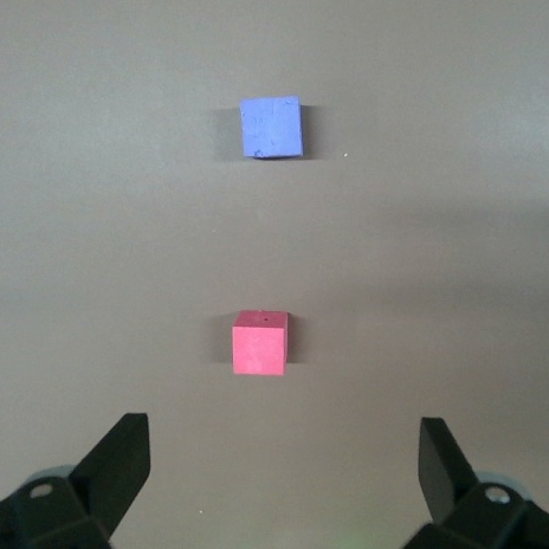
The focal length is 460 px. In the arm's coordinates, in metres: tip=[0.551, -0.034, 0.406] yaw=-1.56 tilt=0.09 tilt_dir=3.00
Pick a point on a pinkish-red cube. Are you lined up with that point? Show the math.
Pinkish-red cube: at (260, 342)
Spot straight below the gripper: (309, 261)
Offset right in the image: about -0.057 m
Offset up in the image: about -0.084 m
Image right, in the arm's axes = (cos(yaw), sin(yaw)) = (cos(-1.56), sin(-1.56)) = (0.011, -1.000)
Image up, in the arm's axes = (-sin(yaw), cos(yaw)) = (1.000, 0.011)
Move = offset right * image right + offset up * image up = -0.057 * (0.011, -1.000) + (-0.084) * (1.000, 0.011) = (-0.085, 0.056) m
Target = tip + move = (0.551, -0.034) + (-0.085, 0.056) = (0.466, 0.022) m
Length of the move = sqrt((-0.085)^2 + 0.056^2) = 0.102 m
Lined up (within 0.02 m)? 0.102 >= 0.02, so no
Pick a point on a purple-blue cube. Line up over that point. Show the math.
Purple-blue cube: at (272, 127)
Spot straight below the gripper: (309, 261)
Offset right in the image: about -0.034 m
Offset up in the image: about 0.154 m
Image right, in the arm's axes = (cos(yaw), sin(yaw)) = (cos(-1.56), sin(-1.56)) = (0.011, -1.000)
Image up, in the arm's axes = (-sin(yaw), cos(yaw)) = (1.000, 0.011)
Move = offset right * image right + offset up * image up = -0.034 * (0.011, -1.000) + 0.154 * (1.000, 0.011) = (0.154, 0.036) m
Target = tip + move = (0.551, -0.034) + (0.154, 0.036) = (0.705, 0.002) m
Length of the move = sqrt(0.154^2 + 0.036^2) = 0.158 m
Lined up before the move (within 0.02 m)? 0.158 >= 0.02, so no
